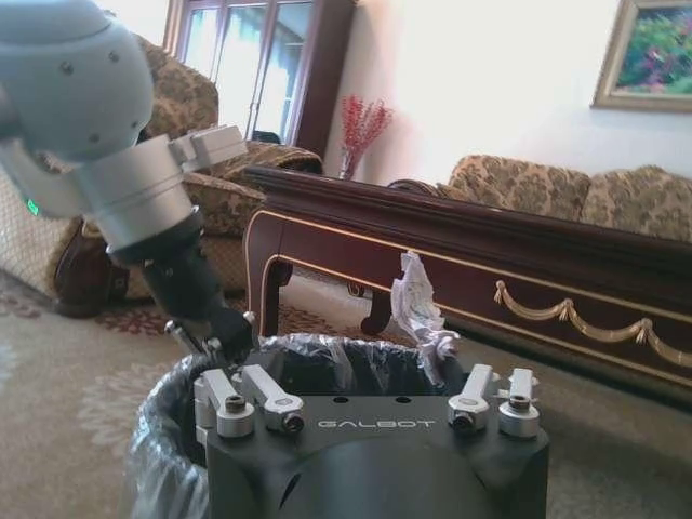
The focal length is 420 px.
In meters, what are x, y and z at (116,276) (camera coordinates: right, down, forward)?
(-0.653, 0.040, 1.224)

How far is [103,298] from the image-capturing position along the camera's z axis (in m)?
1.218

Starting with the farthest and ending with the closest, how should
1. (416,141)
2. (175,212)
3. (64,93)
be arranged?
(416,141)
(175,212)
(64,93)

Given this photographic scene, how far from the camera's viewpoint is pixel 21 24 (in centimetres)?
22.0

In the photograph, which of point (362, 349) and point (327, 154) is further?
point (327, 154)

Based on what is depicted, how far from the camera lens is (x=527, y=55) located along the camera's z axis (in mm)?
2666

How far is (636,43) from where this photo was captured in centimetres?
236.7

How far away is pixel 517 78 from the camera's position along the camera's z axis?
8.840 feet

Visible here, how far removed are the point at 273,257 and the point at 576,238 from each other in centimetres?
64.3

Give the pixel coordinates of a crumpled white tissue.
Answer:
(415,308)

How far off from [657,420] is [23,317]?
76.46 inches

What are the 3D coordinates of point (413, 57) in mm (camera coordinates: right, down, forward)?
(526, -1484, 3051)

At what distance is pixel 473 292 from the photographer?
77.8cm

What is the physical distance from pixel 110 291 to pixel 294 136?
2.127 meters

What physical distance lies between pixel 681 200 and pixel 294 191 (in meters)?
2.078

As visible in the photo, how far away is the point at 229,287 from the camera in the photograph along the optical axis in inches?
65.06

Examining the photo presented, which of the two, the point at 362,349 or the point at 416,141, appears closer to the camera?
the point at 362,349

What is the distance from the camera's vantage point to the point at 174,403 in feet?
0.896
